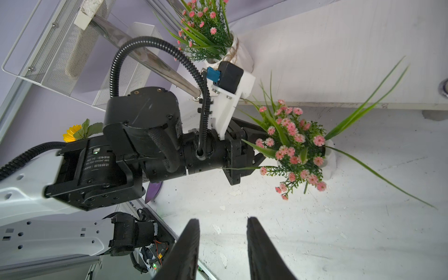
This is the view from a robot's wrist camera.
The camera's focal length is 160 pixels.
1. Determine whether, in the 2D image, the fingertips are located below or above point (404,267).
above
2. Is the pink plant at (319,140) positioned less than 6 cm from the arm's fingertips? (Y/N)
N
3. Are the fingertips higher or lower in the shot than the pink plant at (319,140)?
lower
